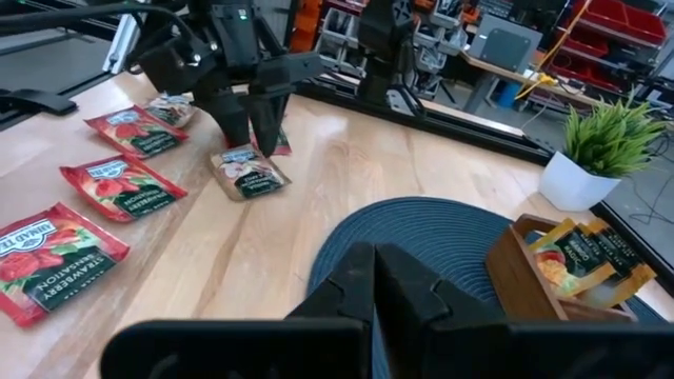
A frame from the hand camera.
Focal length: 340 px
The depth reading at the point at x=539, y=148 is 637 mm.
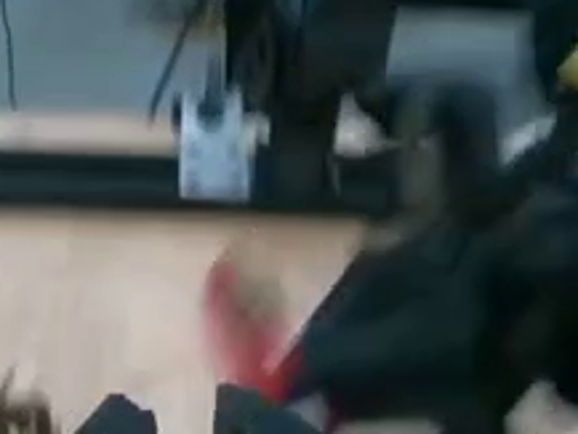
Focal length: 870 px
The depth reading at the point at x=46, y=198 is 609 mm.
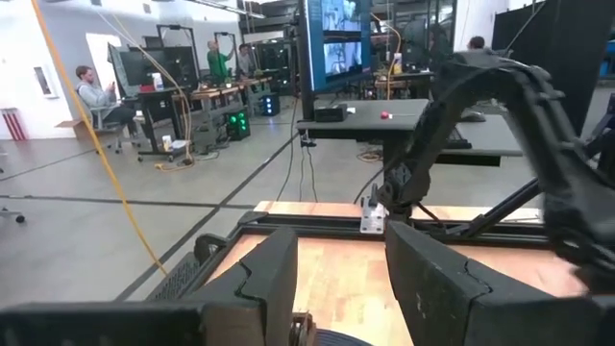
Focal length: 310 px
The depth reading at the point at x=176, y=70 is 4307 mm.
